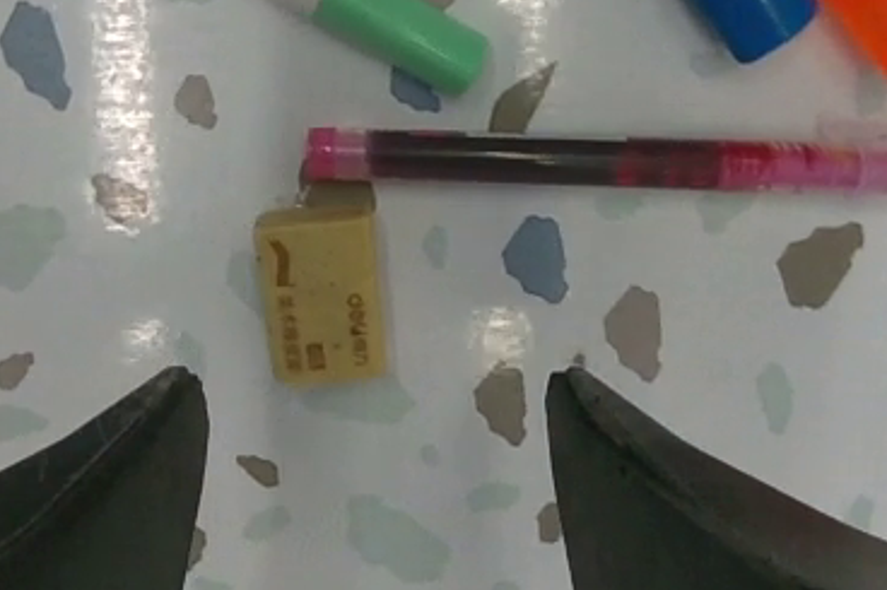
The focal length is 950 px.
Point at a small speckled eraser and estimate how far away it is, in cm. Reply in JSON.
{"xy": [316, 251], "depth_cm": 17.4}
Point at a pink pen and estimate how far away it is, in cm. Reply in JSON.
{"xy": [861, 160], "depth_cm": 17.3}
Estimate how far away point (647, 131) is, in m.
0.180
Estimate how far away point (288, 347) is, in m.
0.180
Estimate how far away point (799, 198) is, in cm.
18.5
